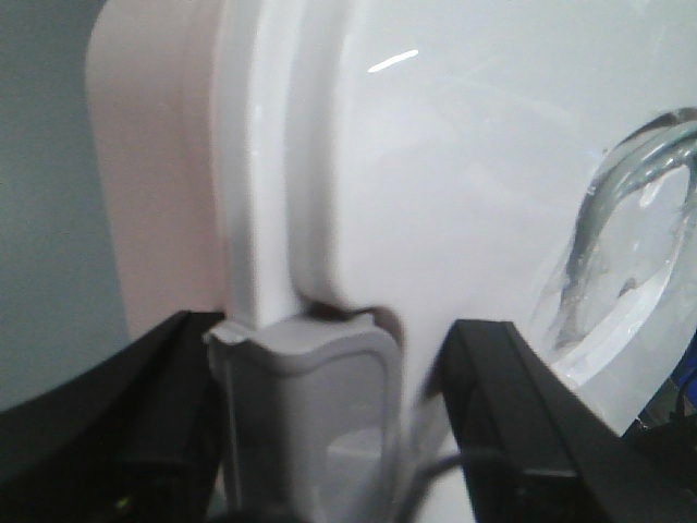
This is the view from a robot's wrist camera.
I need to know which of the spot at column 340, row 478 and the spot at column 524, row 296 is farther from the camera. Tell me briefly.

My answer is the spot at column 524, row 296.

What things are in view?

A glossy white rounded object, a round clear part with a grey rim, a grey rounded piece and dark gripper fingers are in view.

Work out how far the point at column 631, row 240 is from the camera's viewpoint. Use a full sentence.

The camera is 188 mm from the point at column 631, row 240.

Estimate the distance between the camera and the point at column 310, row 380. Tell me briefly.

The depth is 87 mm.

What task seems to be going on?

Gripping or touching part of a white object

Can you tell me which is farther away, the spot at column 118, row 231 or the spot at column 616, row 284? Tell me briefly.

The spot at column 616, row 284 is the farther one.

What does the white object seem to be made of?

Glossy, smooth plastic or painted metal

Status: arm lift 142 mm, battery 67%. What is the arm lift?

The arm lift is 142 mm.

